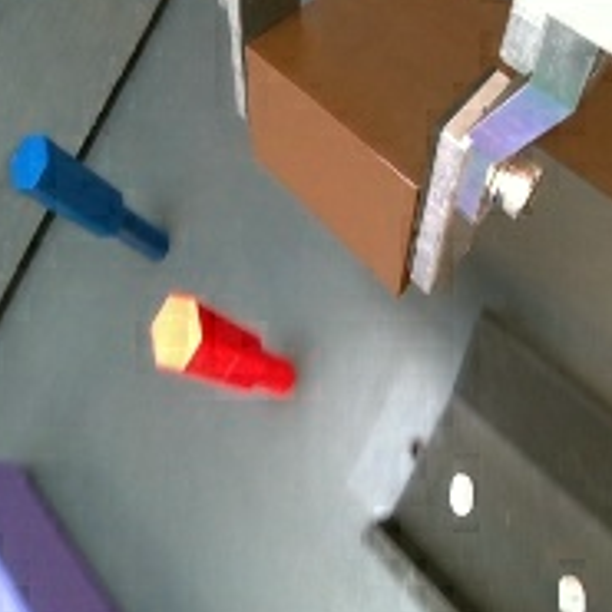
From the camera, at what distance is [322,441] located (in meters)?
0.269

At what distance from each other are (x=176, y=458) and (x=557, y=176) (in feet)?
0.755

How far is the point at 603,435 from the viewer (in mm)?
197

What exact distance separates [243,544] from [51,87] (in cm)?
25.4

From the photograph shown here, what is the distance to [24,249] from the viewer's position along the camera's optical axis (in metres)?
0.354

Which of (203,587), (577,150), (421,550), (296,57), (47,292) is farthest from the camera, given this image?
(47,292)

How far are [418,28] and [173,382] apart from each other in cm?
21.2

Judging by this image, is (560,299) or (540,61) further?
(560,299)

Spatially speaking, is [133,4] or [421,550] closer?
[421,550]

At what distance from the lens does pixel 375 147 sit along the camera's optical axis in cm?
12.7

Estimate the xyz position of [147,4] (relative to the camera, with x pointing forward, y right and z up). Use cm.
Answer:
(35.1, -11.0, 15.7)

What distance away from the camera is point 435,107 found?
0.136m

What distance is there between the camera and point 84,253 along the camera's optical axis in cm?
34.7

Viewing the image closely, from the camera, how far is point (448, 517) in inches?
9.31

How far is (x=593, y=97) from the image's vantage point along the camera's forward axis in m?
0.155

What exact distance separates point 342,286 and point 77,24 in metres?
0.226

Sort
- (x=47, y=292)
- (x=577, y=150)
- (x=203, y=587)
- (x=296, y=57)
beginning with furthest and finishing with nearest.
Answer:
(x=47, y=292) → (x=203, y=587) → (x=577, y=150) → (x=296, y=57)

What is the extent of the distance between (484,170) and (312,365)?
181 millimetres

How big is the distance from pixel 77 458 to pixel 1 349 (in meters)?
0.093

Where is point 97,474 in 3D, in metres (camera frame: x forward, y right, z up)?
(0.313, -0.124, -0.075)

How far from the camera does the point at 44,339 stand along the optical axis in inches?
13.65

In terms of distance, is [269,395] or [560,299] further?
[269,395]

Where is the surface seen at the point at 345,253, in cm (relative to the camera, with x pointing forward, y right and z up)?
(28.1, 2.2, 2.2)
